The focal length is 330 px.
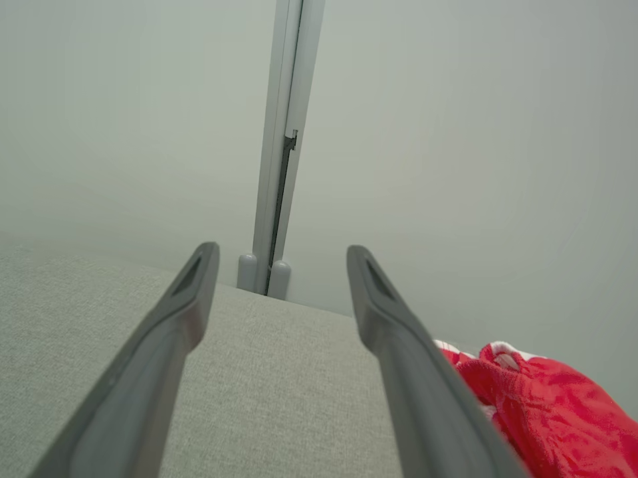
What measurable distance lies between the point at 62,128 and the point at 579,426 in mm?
864

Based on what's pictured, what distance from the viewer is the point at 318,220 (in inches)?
24.17

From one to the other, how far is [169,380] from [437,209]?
0.566 m

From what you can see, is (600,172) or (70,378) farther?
(600,172)

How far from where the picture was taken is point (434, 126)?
515 mm

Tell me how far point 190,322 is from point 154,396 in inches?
0.84

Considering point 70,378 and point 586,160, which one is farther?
point 586,160

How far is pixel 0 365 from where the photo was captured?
0.225 meters

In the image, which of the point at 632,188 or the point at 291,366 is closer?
the point at 291,366

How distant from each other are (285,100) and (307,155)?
3.80 inches

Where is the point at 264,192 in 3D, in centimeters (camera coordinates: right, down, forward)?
(-10.3, -8.9, 60.6)

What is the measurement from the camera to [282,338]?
12.93 inches

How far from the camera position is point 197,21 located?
1.599 ft

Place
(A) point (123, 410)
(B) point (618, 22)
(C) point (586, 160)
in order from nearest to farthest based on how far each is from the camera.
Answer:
(A) point (123, 410)
(B) point (618, 22)
(C) point (586, 160)

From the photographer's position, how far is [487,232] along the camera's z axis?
58.3cm

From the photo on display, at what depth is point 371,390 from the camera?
292 millimetres

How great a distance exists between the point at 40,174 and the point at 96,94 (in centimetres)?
26.0

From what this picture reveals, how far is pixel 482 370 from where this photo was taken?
0.815 feet

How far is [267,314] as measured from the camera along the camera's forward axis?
0.361 m

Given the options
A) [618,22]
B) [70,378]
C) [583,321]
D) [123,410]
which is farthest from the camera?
[583,321]

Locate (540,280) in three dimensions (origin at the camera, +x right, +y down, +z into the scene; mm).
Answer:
(393, 74, 610)

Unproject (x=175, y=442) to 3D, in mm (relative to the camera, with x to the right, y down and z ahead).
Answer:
(-97, 139, 211)
